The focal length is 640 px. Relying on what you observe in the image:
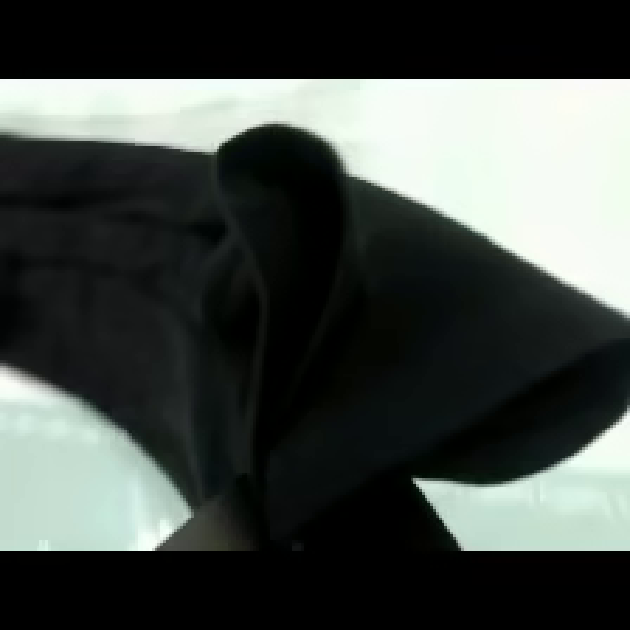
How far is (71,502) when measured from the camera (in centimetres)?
48.4

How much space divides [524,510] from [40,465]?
0.343m

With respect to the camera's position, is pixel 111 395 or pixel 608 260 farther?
pixel 111 395

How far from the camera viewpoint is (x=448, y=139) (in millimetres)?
333

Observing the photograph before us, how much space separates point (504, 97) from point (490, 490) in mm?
202

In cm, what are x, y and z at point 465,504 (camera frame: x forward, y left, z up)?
(35.1, -10.4, -8.4)

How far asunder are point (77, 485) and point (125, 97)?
0.277 metres

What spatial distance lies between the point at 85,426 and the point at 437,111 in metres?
0.312

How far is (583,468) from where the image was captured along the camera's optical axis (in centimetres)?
32.3

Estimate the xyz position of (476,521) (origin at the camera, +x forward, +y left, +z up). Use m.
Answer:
(0.349, -0.110, -0.093)

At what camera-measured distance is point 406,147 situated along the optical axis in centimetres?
34.3

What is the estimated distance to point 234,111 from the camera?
1.271 feet

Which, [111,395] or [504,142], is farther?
[111,395]

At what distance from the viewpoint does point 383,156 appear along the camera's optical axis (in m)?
0.349

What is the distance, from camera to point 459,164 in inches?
13.07

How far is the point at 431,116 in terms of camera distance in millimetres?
335

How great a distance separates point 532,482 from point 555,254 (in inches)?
4.59

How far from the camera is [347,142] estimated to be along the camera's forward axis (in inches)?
14.09

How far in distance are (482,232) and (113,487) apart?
0.304m

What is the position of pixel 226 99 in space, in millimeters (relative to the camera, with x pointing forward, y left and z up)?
(389, 28, 151)
